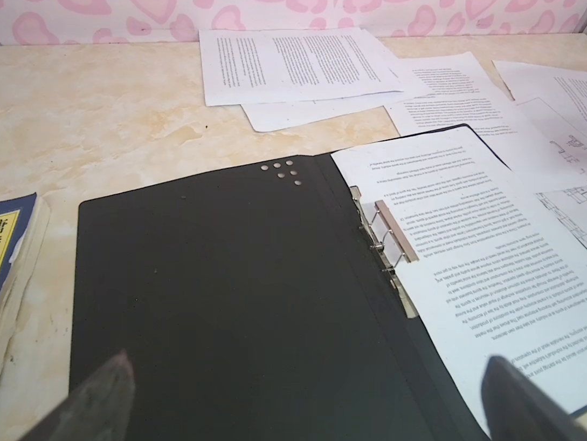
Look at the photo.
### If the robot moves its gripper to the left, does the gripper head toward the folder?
yes

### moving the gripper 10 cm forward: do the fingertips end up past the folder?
no

